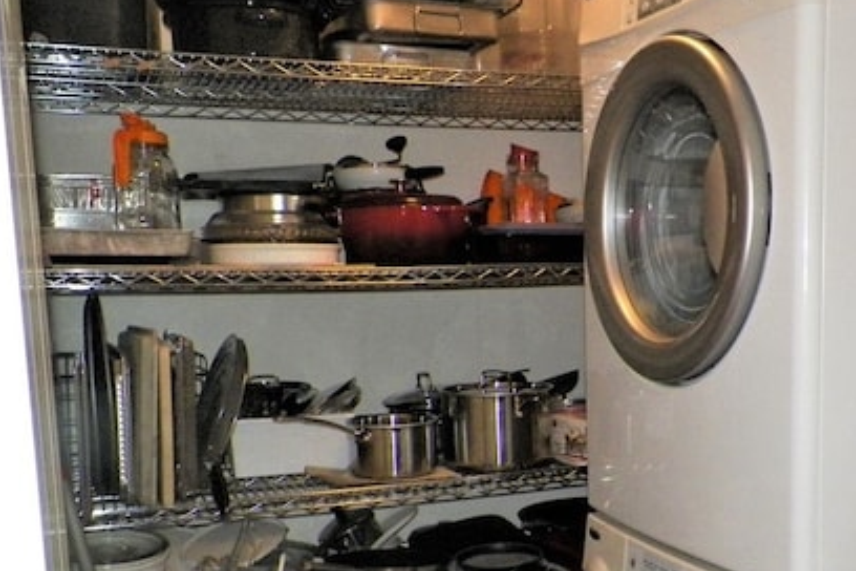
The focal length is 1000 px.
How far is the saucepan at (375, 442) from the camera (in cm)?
208.8
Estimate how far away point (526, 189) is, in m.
2.24
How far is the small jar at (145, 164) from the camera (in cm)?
189.5
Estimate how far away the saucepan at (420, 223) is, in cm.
200.8
